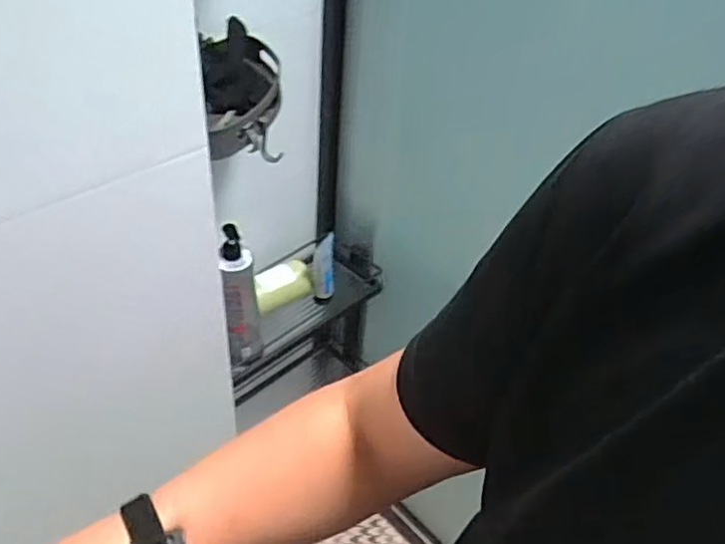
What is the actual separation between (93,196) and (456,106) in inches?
16.58

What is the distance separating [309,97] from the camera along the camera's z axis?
1.341 metres

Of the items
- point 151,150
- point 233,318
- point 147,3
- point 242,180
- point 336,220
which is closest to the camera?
point 147,3

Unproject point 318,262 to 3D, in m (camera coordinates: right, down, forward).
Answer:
(-0.079, -0.017, 1.159)

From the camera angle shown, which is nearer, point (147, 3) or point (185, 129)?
point (147, 3)

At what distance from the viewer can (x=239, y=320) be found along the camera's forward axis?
3.421 feet

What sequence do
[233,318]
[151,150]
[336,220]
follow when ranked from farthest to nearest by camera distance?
[336,220]
[233,318]
[151,150]

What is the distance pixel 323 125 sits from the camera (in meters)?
1.442

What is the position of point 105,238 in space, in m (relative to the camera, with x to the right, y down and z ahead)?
(-0.289, -0.037, 0.716)

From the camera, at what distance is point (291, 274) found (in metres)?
1.207

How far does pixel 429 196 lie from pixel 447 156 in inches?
2.77

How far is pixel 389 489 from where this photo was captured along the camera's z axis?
0.449 m

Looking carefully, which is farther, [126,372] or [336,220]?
[336,220]

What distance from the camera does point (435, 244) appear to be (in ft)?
3.174

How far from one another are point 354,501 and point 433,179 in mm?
513

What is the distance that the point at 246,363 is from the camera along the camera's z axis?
43.22 inches

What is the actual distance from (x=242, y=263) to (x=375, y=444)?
0.625 metres

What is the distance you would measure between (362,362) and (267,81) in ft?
2.428

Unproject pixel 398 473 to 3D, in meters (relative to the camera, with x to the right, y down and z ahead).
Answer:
(0.024, 0.135, 0.438)

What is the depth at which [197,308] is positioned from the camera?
862 millimetres

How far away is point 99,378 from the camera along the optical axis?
2.675 feet

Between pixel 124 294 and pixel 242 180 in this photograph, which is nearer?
pixel 124 294

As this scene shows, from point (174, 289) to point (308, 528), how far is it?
0.457 metres
